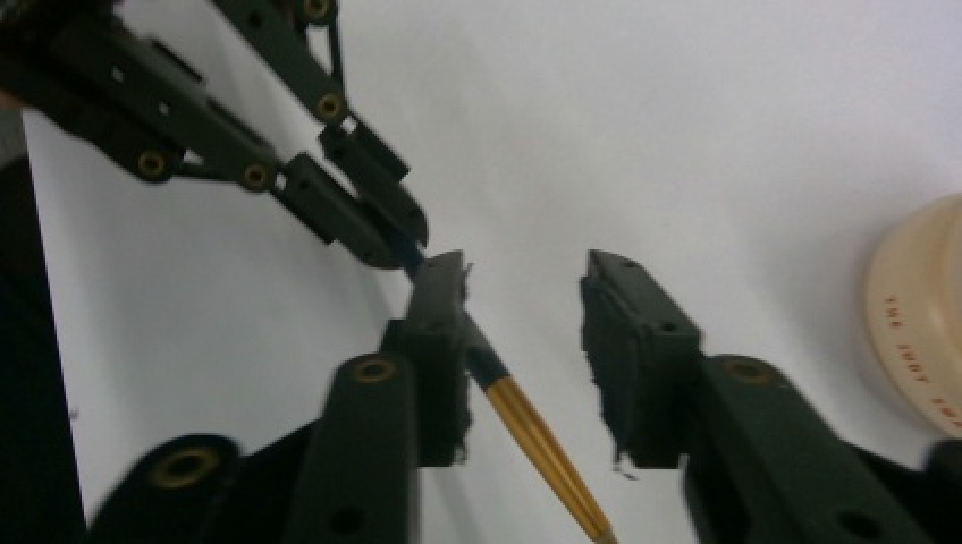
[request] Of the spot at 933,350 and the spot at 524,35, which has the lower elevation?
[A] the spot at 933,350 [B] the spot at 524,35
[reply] [B] the spot at 524,35
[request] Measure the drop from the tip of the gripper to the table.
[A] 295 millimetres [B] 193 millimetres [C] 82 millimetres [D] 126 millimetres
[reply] [C] 82 millimetres
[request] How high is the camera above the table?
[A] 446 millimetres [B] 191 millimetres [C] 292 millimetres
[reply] [B] 191 millimetres
